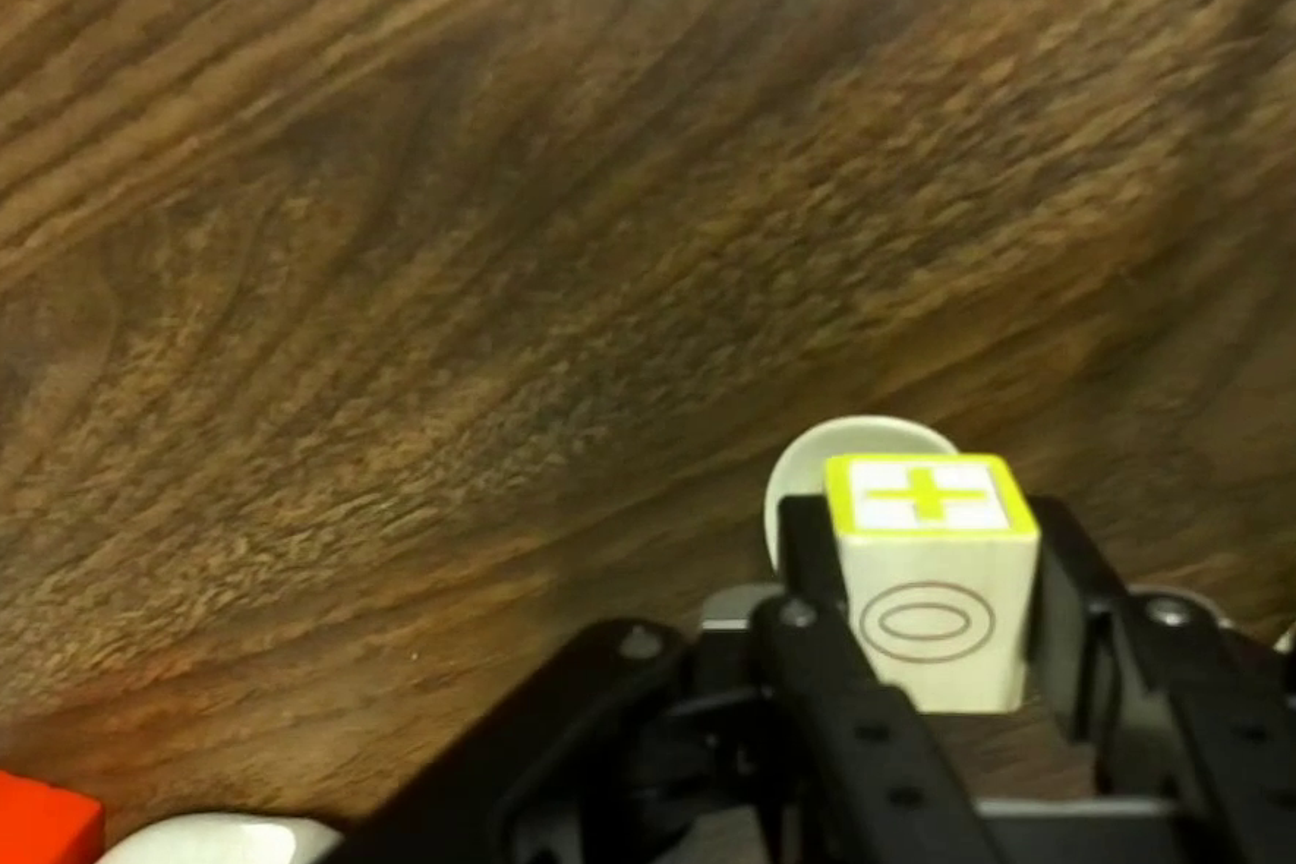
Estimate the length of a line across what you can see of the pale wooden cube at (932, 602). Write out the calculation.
Physical size ≈ 3.9 cm
Endpoints: (932, 456), (932, 710)
Size in pixels = 710 − 456 = 254 px
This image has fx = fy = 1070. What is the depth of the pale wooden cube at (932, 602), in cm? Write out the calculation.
Distance = focal length × physical size / size in pixels = 1070 × 3.9 / 254 = 16.4 cm
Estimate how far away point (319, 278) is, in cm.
19.0
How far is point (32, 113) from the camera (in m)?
0.182
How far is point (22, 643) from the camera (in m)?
0.230
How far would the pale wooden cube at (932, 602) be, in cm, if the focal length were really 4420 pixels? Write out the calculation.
Distance = focal length × physical size / size in pixels = 4420 × 3.9 / 254 = 67.9 cm
